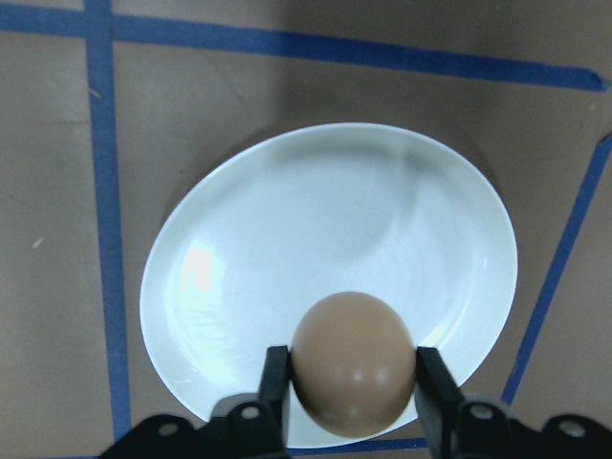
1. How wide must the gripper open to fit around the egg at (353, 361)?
about 3.8 centimeters
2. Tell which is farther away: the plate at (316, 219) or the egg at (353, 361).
the plate
